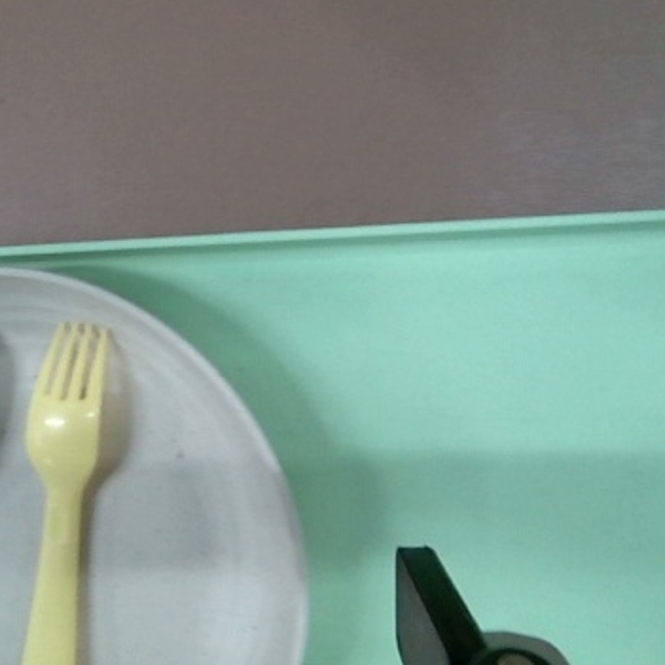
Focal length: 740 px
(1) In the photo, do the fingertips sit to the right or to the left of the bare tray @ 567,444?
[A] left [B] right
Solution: [A] left
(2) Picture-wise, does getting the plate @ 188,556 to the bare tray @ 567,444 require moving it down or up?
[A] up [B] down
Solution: [A] up
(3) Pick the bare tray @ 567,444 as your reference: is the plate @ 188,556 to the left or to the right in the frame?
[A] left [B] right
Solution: [A] left
